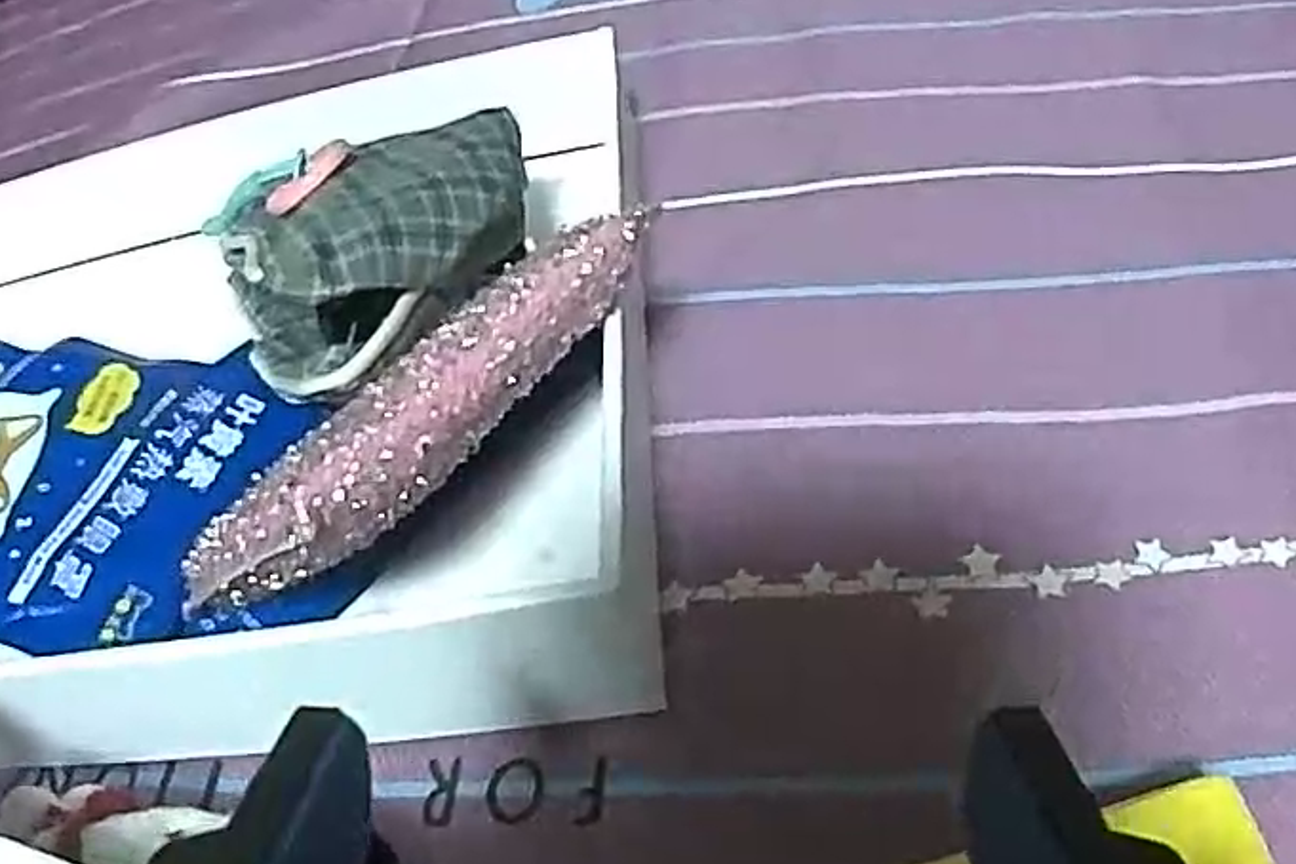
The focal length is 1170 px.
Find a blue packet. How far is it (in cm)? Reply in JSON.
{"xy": [33, 514], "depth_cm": 24.9}
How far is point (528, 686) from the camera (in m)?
0.201
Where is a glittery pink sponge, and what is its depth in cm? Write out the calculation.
Pixel: (404, 438)
Endpoints: (381, 370), (463, 464)
Size in the image = √((463 − 381)² + (464 − 370)²) = 125 px
True size ≈ 2.1 cm
Distance from the camera = focal length × true size ÷ size in the image = 1170 × 2.1 ÷ 125 = 19.7 cm
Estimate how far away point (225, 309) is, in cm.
32.1
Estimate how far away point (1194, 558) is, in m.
0.209
